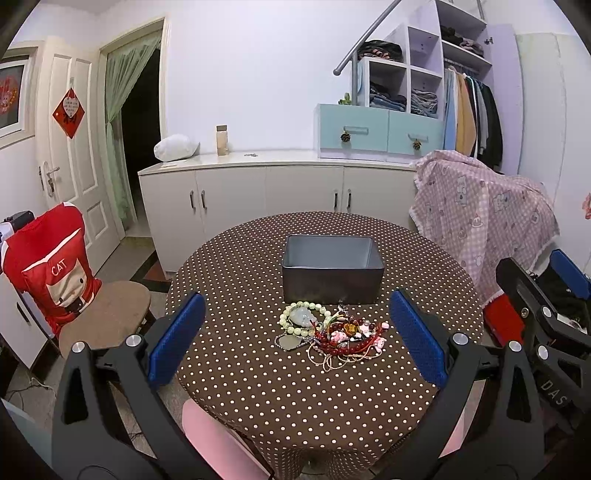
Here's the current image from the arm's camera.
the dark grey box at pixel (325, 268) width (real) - 13.6 cm
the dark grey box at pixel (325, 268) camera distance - 29.1 cm
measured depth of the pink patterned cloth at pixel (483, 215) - 64.5 cm
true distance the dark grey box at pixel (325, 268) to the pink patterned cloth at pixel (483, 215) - 75.7 cm
